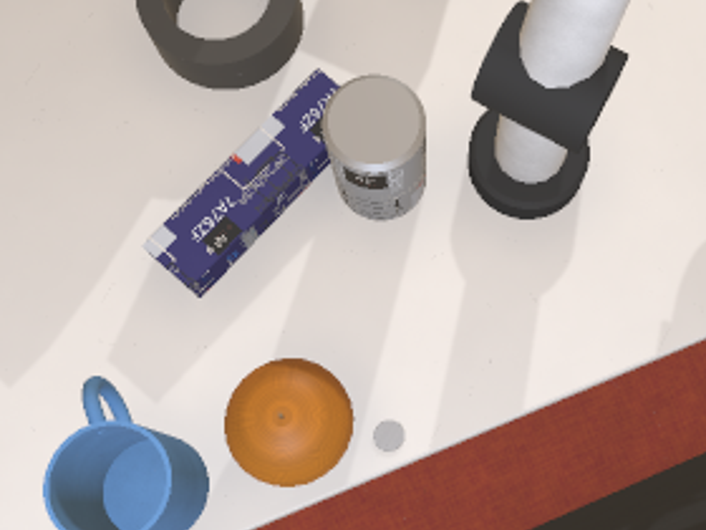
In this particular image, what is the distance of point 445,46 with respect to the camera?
0.830 m

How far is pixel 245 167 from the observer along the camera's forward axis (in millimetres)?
779

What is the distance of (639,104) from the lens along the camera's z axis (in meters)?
0.810

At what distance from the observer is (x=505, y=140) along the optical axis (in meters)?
0.715

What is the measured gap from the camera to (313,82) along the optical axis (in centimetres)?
79.0

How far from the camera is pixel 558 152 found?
0.711 meters

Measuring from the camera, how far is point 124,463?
0.772 meters

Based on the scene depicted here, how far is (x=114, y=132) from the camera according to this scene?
2.726 ft

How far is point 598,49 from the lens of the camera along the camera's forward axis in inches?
22.97
